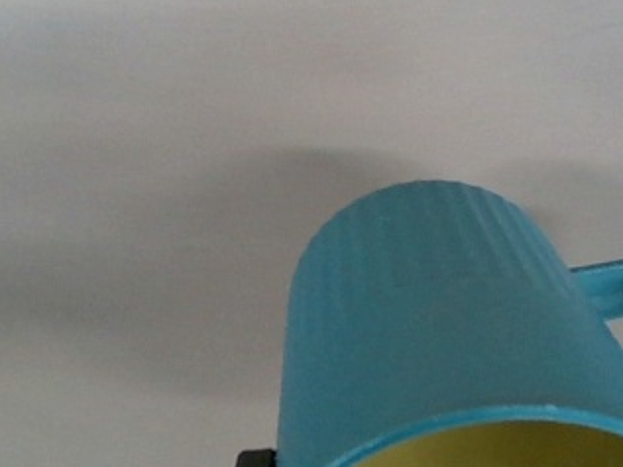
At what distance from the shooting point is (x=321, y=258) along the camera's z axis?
190 mm

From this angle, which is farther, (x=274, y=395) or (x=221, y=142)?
(x=274, y=395)

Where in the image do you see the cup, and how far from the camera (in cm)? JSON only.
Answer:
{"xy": [486, 369], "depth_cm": 13.1}

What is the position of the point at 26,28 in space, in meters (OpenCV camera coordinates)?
(-0.104, -0.075, 0.278)

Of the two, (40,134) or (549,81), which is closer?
(549,81)

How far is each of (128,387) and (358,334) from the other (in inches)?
7.72

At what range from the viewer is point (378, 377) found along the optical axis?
137mm

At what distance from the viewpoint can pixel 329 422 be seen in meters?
0.135

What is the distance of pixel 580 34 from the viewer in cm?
25.4

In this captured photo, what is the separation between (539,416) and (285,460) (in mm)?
47

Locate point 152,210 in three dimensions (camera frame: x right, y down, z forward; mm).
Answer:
(-61, -9, 293)

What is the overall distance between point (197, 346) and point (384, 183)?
10.2 centimetres

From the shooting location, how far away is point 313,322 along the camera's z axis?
0.168 metres

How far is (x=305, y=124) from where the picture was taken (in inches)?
10.98

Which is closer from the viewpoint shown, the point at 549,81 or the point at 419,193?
the point at 419,193

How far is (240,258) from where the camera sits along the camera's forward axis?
0.969 feet

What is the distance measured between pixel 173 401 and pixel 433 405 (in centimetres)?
21.5

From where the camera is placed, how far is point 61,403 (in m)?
0.330
